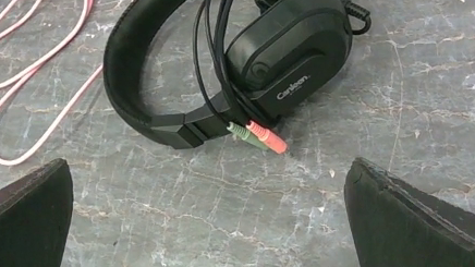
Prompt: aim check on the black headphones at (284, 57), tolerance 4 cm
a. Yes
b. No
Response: b.

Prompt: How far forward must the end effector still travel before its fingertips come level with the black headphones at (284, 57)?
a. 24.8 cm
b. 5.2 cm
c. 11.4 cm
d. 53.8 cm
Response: c.

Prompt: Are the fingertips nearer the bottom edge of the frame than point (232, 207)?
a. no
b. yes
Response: a.

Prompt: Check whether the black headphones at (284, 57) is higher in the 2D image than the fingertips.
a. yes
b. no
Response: a.

